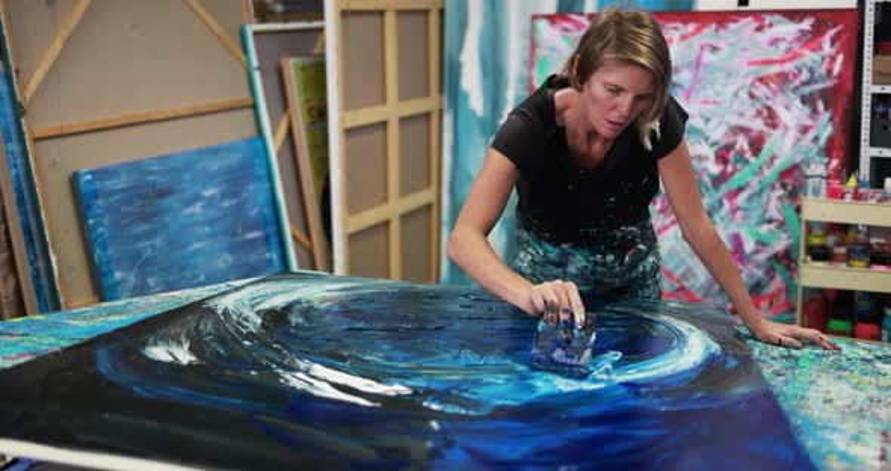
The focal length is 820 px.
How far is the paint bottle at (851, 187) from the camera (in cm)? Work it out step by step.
Opposite edges: (854, 173), (848, 200)
Actual size ≈ 11.1 cm
Size in the image = √((854 - 848)² + (200 - 173)²) = 28 px
Depth = focal length × actual size / size in the image = 820 × 11.1 / 28 = 325.1 cm
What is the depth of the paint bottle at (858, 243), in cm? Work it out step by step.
Opposite edges: (860, 224), (858, 267)
Actual size ≈ 16.7 cm
Size in the image = √((860 - 858)² + (267 - 224)²) = 43 px
Depth = focal length × actual size / size in the image = 820 × 16.7 / 43 = 318.5 cm
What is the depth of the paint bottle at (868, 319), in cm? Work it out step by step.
Opposite edges: (868, 292), (868, 340)
Actual size ≈ 19.4 cm
Size in the image = 340 - 292 = 48 px
Depth = focal length × actual size / size in the image = 820 × 19.4 / 48 = 331.4 cm
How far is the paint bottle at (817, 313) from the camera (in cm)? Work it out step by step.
Opposite edges: (817, 289), (814, 328)
Actual size ≈ 16.9 cm
Size in the image = √((817 - 814)² + (328 - 289)²) = 39 px
Depth = focal length × actual size / size in the image = 820 × 16.9 / 39 = 355.3 cm
